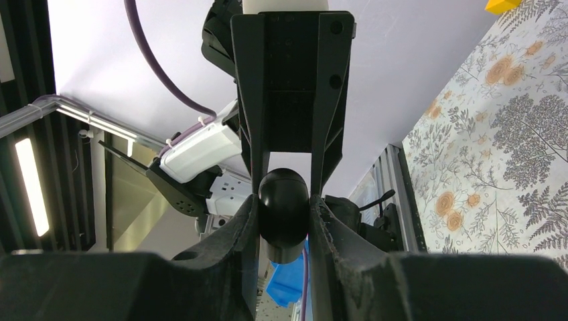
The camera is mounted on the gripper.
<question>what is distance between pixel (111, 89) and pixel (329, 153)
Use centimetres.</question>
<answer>81.1 cm</answer>
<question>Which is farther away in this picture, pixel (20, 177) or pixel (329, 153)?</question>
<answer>pixel (20, 177)</answer>
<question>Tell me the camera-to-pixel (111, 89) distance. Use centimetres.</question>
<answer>80.3 cm</answer>
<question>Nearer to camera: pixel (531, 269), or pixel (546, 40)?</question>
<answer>pixel (531, 269)</answer>
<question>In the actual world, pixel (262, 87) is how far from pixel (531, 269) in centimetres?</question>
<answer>16.6 cm</answer>
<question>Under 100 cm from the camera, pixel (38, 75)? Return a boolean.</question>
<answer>false</answer>
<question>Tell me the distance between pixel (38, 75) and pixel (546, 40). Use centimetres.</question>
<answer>274.3 cm</answer>
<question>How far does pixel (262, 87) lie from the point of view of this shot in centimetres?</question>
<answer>18.0 cm</answer>
